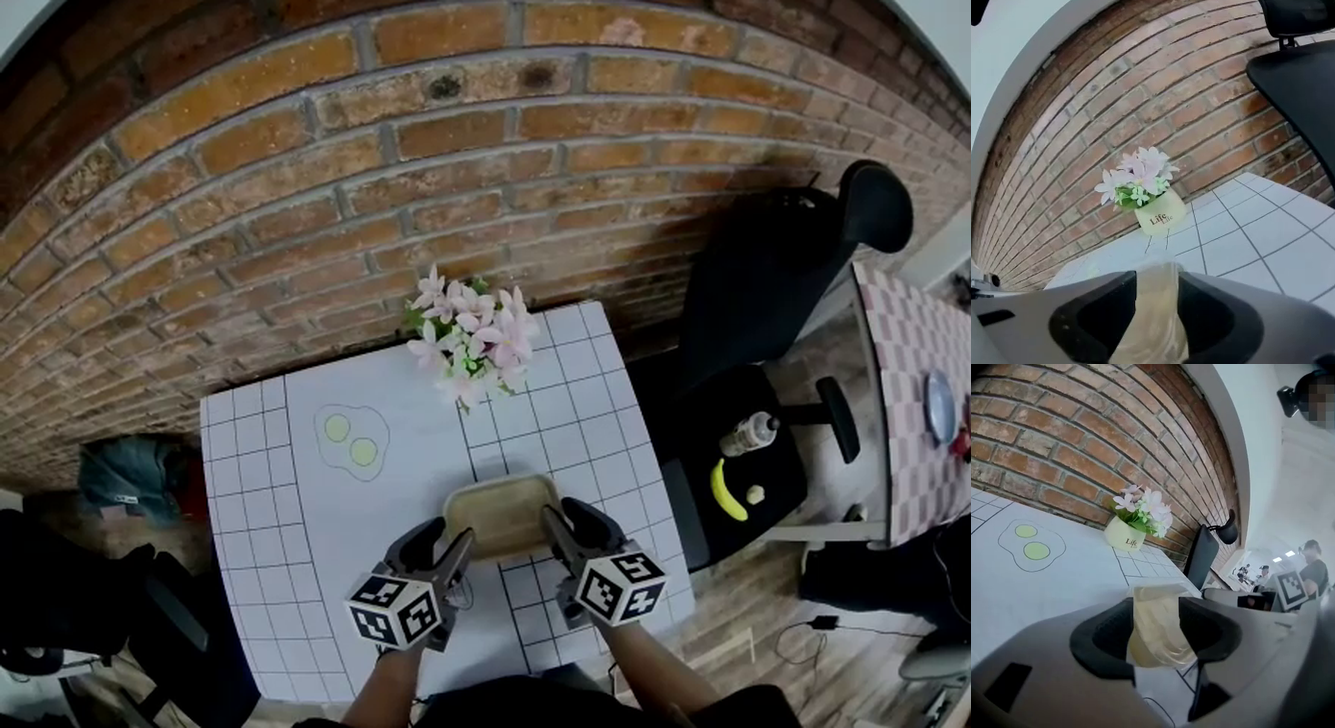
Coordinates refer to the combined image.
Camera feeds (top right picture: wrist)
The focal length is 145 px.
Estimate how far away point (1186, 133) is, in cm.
37.4
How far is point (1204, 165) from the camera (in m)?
0.40
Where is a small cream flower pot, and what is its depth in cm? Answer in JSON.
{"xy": [1160, 217], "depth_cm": 33.1}
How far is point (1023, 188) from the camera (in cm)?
53.4
